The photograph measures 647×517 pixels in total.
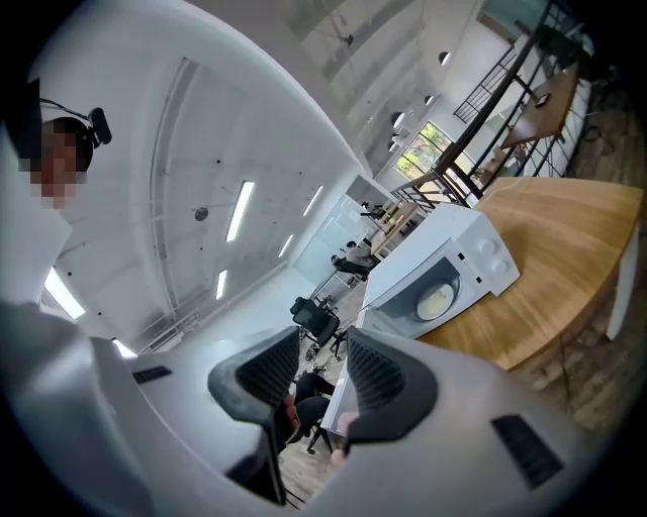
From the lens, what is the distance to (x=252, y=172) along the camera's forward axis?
286.0cm

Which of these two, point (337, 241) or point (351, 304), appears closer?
point (351, 304)

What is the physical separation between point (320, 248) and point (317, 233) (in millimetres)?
609

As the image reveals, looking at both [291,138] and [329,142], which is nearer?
[291,138]

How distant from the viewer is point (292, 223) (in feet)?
19.91

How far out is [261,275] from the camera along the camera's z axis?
5.66 meters

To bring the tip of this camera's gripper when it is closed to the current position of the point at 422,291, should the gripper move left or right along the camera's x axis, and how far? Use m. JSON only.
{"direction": "right", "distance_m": 0.425}

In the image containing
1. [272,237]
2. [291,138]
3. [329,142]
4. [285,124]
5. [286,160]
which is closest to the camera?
[285,124]

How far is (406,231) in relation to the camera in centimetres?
376.7

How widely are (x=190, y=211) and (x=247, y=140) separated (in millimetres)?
1632

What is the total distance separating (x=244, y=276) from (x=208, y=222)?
296.6 cm

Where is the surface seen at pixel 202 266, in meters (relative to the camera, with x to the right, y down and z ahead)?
(-3.171, 0.262, 3.355)

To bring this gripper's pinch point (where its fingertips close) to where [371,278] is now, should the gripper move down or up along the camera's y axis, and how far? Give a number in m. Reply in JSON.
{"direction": "down", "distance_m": 0.044}

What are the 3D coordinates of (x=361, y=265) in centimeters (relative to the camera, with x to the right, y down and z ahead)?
(72.0, 17.6, 291.7)

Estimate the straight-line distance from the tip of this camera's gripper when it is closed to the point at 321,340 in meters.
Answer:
2.64

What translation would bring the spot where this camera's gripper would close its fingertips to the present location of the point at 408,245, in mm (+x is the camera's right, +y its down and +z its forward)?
(326, -92, 426)

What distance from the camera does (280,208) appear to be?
492.7 cm

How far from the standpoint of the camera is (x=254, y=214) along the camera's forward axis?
3.96m

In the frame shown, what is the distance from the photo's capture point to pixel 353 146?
239.7 cm

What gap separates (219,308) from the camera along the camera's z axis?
13.126 ft

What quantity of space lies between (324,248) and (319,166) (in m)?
3.06

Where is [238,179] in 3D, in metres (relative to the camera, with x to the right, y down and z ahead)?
(-1.763, -1.572, 2.680)

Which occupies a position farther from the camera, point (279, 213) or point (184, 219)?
point (279, 213)

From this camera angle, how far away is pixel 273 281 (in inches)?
224.58

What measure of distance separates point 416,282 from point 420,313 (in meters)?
0.16

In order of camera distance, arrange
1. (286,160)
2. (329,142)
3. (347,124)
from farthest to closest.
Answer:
(329,142) > (286,160) > (347,124)

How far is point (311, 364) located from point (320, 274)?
3559 millimetres
